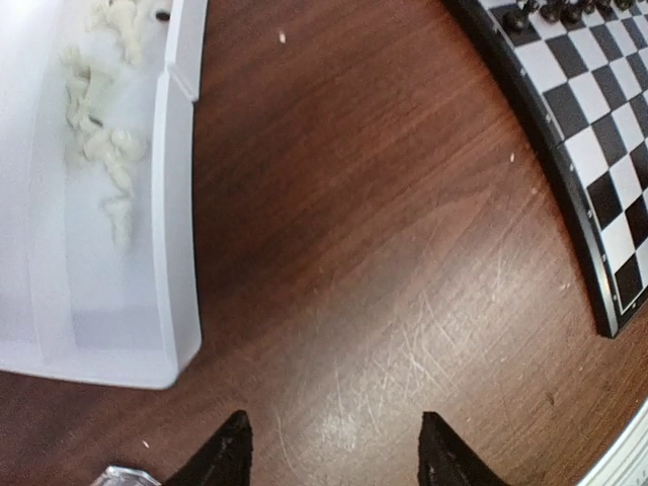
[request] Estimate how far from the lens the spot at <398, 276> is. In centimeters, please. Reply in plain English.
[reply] The spot at <398, 276> sits 17 centimeters from the camera.
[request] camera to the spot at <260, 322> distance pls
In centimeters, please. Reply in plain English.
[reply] The depth of the spot at <260, 322> is 17 centimeters.
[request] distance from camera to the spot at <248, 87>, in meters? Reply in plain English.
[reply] From where the picture was taken, the spot at <248, 87> is about 0.16 meters away.
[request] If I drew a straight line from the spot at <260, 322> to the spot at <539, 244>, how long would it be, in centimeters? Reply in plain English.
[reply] The direct distance between the spot at <260, 322> and the spot at <539, 244> works out to 17 centimeters.
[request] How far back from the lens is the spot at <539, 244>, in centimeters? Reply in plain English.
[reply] Along the camera's viewing axis, the spot at <539, 244> is 18 centimeters out.
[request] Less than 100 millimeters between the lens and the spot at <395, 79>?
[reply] nope
